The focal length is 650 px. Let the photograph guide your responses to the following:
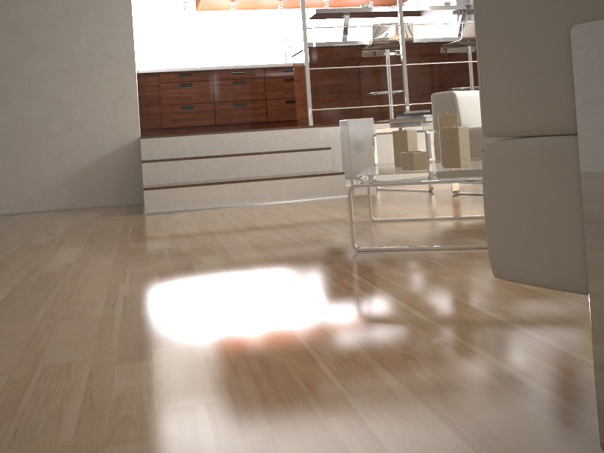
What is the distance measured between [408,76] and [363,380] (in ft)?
17.6

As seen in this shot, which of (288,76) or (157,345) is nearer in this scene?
(157,345)

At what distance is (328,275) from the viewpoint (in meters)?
1.84

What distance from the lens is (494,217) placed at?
87 centimetres

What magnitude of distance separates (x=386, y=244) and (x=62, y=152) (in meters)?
2.78

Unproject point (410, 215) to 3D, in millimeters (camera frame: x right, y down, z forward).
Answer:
(488, -53, 2951)

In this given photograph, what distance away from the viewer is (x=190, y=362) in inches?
47.5

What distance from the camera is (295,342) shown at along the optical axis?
129 centimetres

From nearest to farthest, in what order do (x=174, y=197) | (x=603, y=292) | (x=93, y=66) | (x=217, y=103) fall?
(x=603, y=292) → (x=174, y=197) → (x=93, y=66) → (x=217, y=103)

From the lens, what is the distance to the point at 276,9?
26.2 ft

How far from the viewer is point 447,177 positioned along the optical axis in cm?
207

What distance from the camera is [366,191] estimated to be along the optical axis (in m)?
4.18

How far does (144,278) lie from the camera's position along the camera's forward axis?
1942 mm

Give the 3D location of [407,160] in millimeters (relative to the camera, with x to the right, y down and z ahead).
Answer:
(362, -228, 2219)

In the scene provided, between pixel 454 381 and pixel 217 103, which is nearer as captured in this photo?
pixel 454 381

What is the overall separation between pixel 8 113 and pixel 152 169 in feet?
3.65

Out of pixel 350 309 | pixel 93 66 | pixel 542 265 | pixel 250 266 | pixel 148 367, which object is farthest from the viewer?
pixel 93 66

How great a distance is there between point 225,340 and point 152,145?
3.01 metres

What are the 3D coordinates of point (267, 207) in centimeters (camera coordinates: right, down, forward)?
(-20, -11, 365)

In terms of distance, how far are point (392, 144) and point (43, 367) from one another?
384 centimetres

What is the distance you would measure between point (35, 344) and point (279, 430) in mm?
684

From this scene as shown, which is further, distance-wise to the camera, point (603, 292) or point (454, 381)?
point (454, 381)

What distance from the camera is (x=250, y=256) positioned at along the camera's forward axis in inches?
86.2
